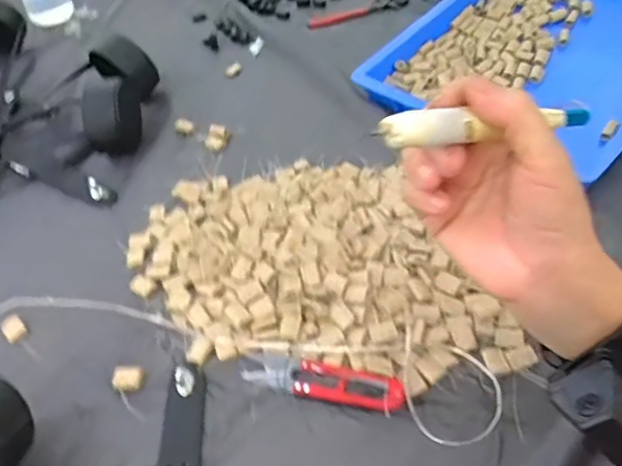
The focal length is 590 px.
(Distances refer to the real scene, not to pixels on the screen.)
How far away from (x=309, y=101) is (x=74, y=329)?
1.143 feet

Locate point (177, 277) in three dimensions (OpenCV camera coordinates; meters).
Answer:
(-0.111, 0.037, 0.494)

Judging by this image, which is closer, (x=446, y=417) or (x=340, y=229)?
(x=446, y=417)

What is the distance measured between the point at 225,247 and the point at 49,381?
0.165 m

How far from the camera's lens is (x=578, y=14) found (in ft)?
2.121

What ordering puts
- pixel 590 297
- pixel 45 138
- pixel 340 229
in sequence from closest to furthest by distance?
1. pixel 590 297
2. pixel 340 229
3. pixel 45 138

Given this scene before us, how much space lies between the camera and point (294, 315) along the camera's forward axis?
0.443 m

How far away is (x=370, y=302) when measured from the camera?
433 mm

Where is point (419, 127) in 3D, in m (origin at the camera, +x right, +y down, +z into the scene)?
(0.048, -0.046, 0.256)

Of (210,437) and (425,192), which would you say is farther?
(210,437)

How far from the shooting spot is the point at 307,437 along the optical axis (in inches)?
15.35

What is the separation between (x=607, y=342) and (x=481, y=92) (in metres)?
0.144

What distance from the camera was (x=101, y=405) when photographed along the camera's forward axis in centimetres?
42.4

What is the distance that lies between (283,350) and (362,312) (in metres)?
0.064

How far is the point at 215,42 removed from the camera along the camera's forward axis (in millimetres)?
783

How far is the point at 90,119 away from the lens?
0.585 meters

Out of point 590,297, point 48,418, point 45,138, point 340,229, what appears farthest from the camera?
point 45,138

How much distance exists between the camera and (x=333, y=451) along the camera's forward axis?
14.98 inches

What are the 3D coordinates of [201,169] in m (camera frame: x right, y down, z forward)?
(-0.108, -0.063, 0.585)

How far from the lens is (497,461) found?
0.363 m

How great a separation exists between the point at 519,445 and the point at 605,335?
0.111 m

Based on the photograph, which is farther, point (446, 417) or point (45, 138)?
point (45, 138)

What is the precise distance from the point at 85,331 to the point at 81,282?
4.9 cm
